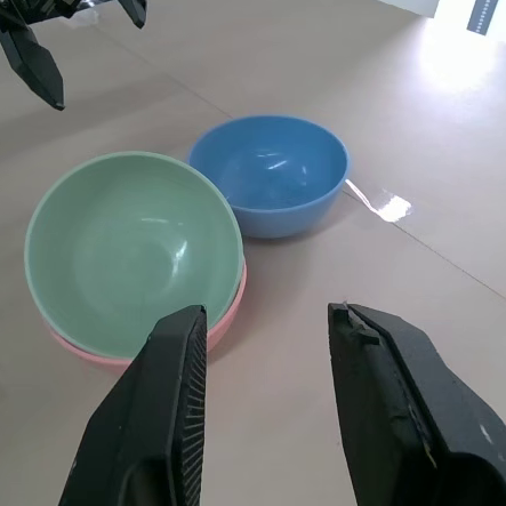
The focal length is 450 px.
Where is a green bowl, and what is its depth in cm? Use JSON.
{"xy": [133, 241], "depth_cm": 30.2}
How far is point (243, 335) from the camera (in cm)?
32.3
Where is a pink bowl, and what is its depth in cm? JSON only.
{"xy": [222, 327], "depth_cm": 27.4}
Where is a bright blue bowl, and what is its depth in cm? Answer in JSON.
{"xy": [276, 167], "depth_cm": 41.3}
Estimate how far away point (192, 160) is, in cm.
35.9
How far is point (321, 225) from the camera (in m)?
0.385
